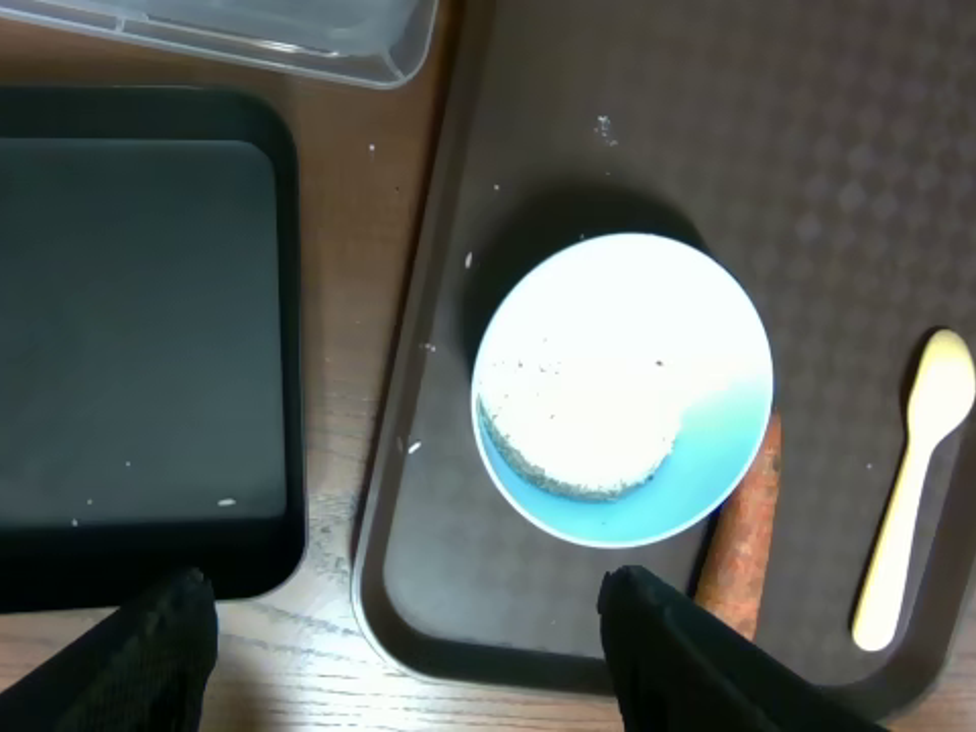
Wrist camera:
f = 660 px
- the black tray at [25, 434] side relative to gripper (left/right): Left.
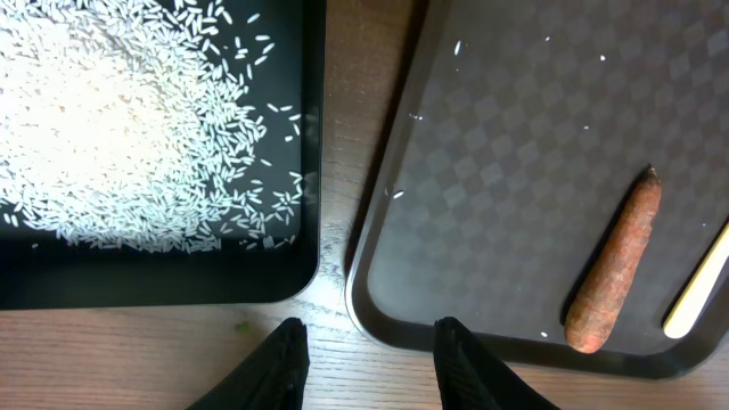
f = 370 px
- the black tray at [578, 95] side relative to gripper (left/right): Right.
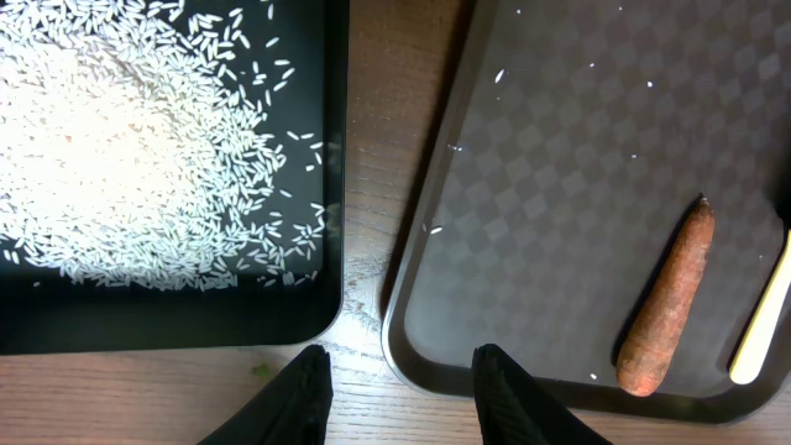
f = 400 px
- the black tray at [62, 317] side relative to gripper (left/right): Left.
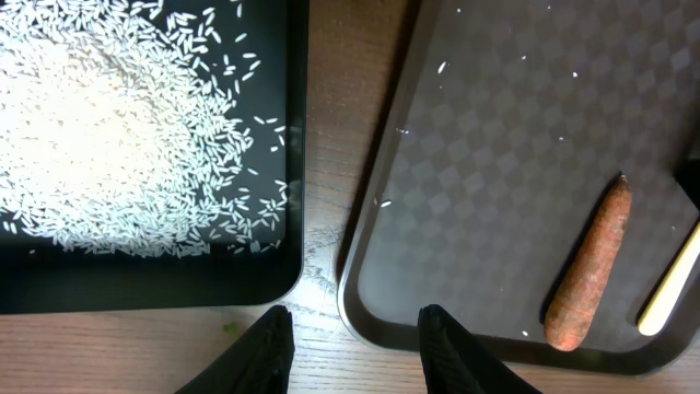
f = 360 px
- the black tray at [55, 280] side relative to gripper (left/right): Left.
